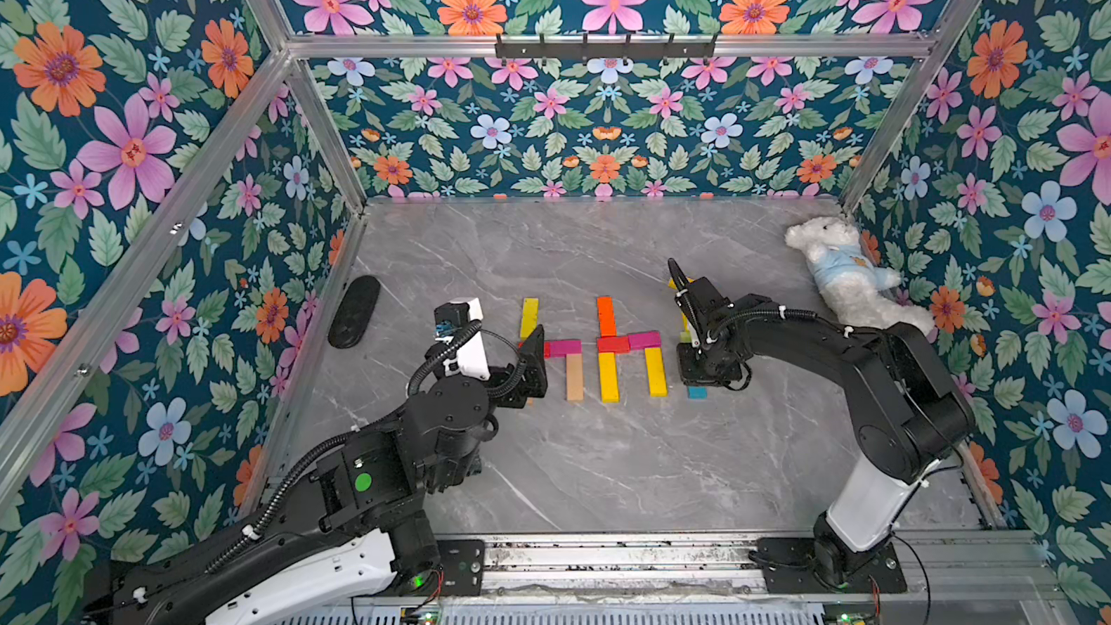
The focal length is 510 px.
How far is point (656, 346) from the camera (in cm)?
97.8
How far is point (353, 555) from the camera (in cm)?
60.9
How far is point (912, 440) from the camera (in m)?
0.48
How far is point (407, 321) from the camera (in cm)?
102.5
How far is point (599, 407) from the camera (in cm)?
91.3
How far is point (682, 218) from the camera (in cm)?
119.9
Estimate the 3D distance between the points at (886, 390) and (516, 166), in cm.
89.5
